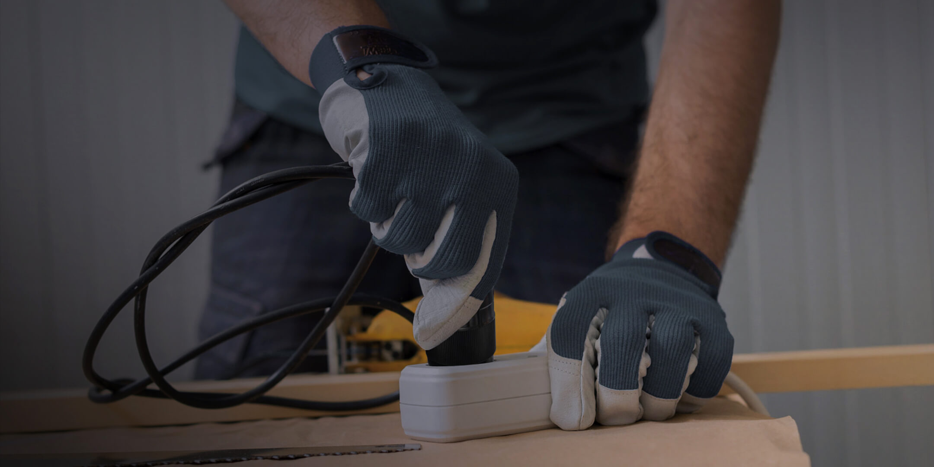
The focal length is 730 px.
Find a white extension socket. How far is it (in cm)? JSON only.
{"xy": [475, 399], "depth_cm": 44.6}
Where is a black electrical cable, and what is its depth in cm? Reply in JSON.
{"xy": [295, 359], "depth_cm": 58.7}
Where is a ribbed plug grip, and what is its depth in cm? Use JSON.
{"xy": [469, 340], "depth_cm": 46.7}
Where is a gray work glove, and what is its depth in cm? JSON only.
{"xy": [416, 172], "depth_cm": 44.2}
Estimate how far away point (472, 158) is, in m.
0.44
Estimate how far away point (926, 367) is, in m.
0.67
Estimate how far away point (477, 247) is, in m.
0.44
